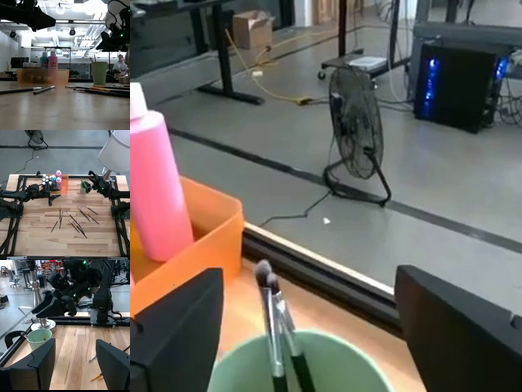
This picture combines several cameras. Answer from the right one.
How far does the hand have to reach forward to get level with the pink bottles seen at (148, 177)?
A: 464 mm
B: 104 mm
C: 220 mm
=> C: 220 mm
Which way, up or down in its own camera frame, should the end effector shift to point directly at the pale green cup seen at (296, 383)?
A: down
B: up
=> A: down
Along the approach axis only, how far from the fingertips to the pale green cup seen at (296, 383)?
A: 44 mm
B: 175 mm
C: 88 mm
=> A: 44 mm
